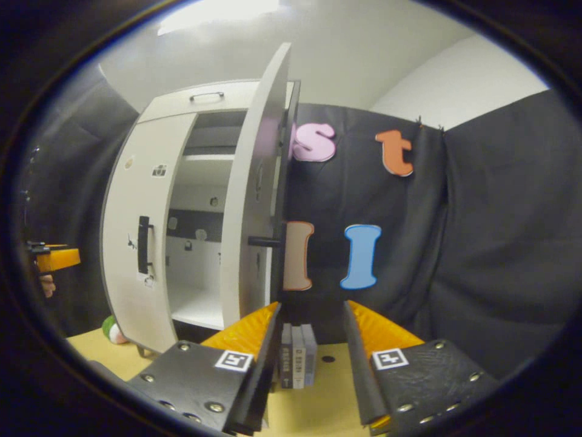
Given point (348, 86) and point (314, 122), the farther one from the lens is point (348, 86).
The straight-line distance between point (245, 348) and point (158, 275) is 17 inches.
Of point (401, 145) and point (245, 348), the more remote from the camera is point (401, 145).
